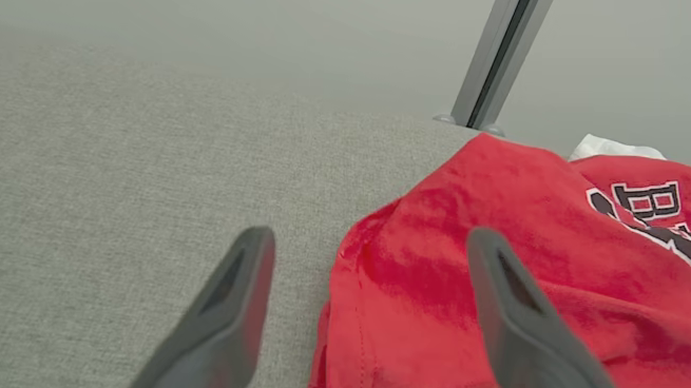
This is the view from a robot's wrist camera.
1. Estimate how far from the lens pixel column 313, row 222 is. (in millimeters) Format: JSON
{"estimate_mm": 271}
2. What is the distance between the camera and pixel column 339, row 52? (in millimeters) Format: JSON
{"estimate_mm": 692}
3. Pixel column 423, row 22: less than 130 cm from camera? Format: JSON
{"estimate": true}
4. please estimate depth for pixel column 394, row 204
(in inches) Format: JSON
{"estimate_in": 10.0}
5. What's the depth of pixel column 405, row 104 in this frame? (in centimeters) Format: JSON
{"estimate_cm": 73.0}
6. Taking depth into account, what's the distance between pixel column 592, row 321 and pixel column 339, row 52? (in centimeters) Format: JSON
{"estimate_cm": 55.4}
